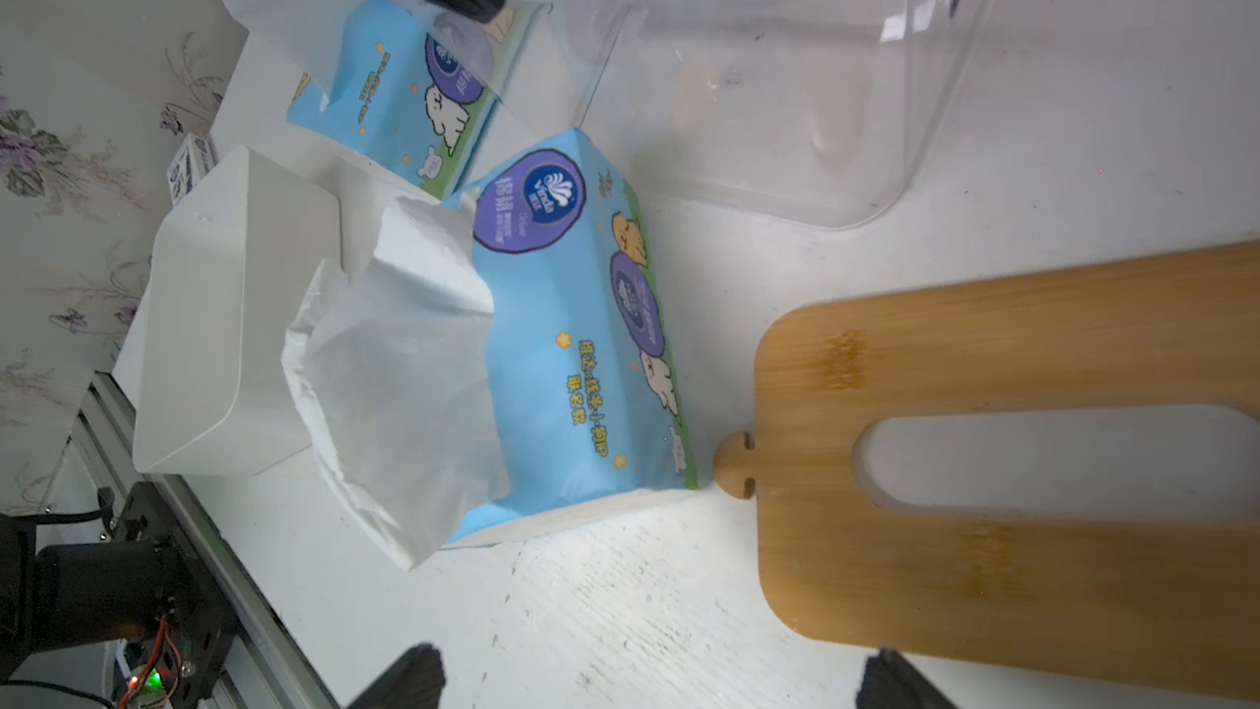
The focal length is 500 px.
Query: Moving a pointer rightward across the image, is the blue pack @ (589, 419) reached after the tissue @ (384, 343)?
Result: yes
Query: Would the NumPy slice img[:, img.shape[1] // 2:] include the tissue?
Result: no
